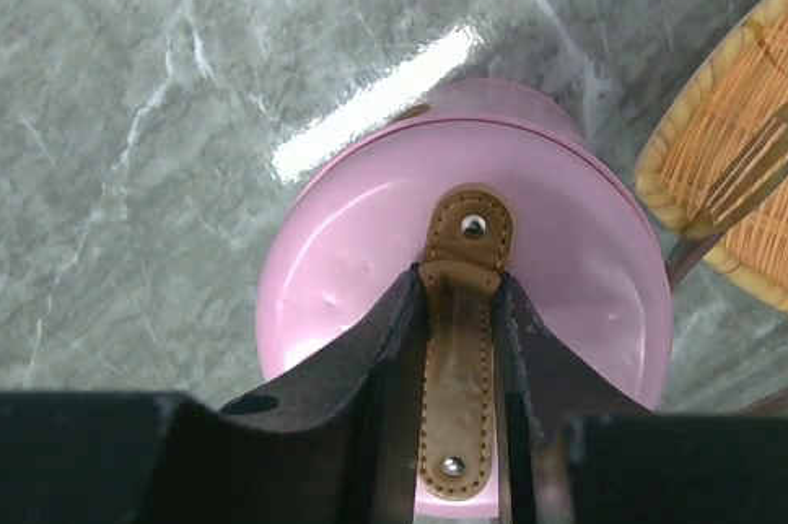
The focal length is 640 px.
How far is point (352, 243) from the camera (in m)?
0.147
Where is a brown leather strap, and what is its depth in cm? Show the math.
Position in the image: (471, 225)
Opposite edges: (444, 497), (472, 185)
Size in pixels = √((472 − 444)² + (497 − 185)²) = 313 px
Real size ≈ 7.5 cm
Depth = focal length × real size ÷ size in pixels = 640 × 7.5 ÷ 313 = 15.3 cm
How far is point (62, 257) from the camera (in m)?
0.327
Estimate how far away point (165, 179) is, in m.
0.314
